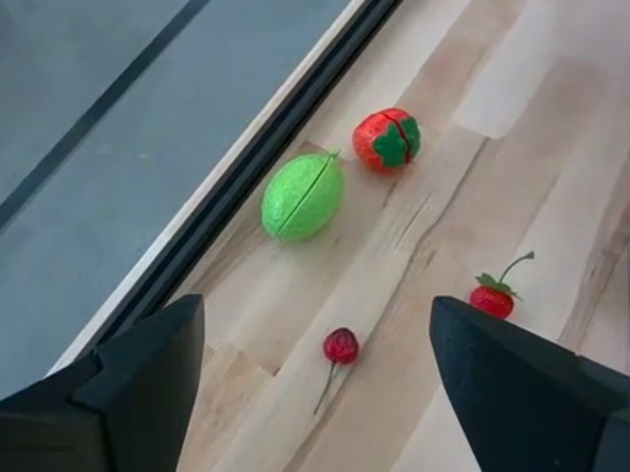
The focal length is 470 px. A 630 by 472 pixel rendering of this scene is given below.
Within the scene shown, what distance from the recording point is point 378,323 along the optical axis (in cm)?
31.2

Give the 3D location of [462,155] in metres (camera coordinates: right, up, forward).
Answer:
(0.108, 0.059, 0.356)

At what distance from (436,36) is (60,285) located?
1.255 meters

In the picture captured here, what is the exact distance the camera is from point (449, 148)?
360 mm

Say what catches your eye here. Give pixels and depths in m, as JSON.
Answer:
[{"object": "small cherry", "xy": [341, 346], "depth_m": 0.292}, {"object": "green fruit", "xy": [303, 197], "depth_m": 0.308}]

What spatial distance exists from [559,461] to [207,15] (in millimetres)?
1887

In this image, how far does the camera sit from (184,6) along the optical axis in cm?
173.7

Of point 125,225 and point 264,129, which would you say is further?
point 125,225

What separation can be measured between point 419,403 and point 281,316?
102mm

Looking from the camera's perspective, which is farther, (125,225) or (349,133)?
(125,225)

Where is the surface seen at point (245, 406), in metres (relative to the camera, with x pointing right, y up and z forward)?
(-0.045, -0.109, 0.299)

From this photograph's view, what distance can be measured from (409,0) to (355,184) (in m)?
0.196

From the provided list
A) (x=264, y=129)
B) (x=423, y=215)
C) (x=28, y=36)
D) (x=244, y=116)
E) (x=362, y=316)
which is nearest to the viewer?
(x=362, y=316)

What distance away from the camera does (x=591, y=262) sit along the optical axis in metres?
0.313

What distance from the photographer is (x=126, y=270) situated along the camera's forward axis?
1.280 metres

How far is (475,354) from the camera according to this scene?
8.9 cm

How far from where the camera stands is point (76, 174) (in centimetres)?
146.0

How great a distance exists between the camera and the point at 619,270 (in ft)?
1.015
